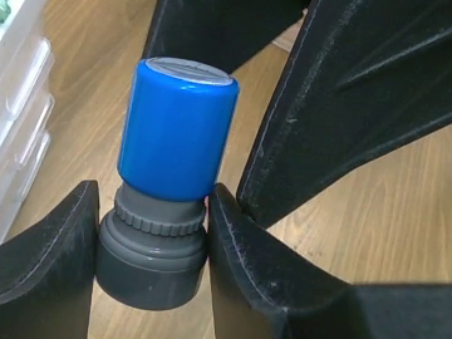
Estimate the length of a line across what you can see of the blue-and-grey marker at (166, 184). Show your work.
True span ~ 2.3 cm
Edges: (121, 176), (209, 193)
Span in pixels = sqrt((209 - 121)**2 + (193 - 176)**2) = 90 px
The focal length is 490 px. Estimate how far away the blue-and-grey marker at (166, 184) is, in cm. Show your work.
Depth = focal length * true span / span in pixels = 490 * 2.3 / 90 = 12.5 cm
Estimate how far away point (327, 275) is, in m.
0.081
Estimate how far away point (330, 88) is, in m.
0.105
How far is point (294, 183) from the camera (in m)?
0.112
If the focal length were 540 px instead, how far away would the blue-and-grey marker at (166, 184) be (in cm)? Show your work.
Depth = focal length * true span / span in pixels = 540 * 2.3 / 90 = 13.8 cm
